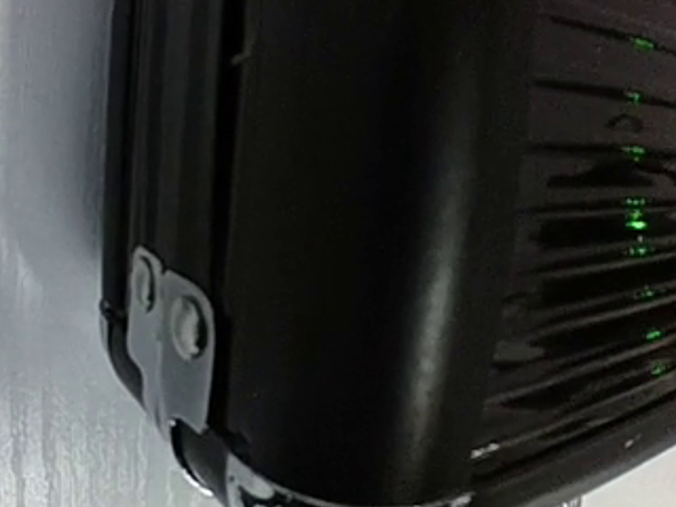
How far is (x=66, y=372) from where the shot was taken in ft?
0.341

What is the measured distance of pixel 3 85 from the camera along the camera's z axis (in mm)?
87

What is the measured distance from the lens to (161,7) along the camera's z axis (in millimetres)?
71

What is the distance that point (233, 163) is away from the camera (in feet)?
0.198

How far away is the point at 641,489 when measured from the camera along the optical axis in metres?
0.245

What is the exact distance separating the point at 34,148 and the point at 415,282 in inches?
2.50

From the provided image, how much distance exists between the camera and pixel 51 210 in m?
0.096

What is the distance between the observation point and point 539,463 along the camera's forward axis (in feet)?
0.218

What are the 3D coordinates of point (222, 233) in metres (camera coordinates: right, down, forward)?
(-0.010, -0.002, 0.062)

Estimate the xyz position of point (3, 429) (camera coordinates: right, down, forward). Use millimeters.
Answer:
(-51, 28, 100)

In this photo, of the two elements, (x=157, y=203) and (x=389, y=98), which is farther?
(x=157, y=203)

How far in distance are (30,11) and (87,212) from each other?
0.030 metres

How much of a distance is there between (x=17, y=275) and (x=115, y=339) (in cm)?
2.1

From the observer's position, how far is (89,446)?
11.0cm

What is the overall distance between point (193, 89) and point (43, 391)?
2.43 inches

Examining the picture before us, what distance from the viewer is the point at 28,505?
106 millimetres

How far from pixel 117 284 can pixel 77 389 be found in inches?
1.09

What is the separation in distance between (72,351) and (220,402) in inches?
1.97

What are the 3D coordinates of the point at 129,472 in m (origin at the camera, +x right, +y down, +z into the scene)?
(-0.035, 0.038, 0.115)
